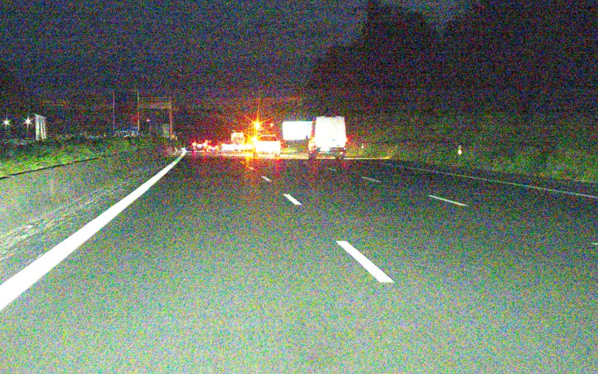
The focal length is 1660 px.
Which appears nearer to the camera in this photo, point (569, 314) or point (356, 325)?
point (356, 325)

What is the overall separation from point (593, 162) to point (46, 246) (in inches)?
1504

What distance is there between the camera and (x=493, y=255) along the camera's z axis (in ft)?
66.8

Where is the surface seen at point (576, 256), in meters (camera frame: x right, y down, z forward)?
(3.38, 0.84, 20.39)

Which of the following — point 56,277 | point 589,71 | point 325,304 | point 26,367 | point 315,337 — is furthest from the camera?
point 589,71

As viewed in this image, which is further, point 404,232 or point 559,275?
point 404,232

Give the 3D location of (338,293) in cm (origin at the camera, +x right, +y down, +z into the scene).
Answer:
(37, 99, 1569)

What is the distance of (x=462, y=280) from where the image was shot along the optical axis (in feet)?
56.5

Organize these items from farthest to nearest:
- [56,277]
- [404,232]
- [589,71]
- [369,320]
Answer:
1. [589,71]
2. [404,232]
3. [56,277]
4. [369,320]

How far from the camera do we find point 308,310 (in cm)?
1440

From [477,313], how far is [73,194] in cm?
1992

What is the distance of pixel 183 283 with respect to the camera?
54.6 ft

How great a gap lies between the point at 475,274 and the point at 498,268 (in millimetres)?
785

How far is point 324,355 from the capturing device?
11425 millimetres

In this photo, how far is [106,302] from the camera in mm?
15030

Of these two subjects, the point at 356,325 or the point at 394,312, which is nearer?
the point at 356,325

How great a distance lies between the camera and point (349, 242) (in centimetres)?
2274

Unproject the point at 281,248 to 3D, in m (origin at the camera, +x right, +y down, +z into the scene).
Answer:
(-0.22, 0.78, 21.10)

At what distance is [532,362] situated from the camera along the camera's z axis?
11.2m

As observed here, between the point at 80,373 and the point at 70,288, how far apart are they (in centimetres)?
551

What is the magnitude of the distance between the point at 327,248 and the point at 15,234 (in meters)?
4.84

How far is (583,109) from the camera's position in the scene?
73378 millimetres

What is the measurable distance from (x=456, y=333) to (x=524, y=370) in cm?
205
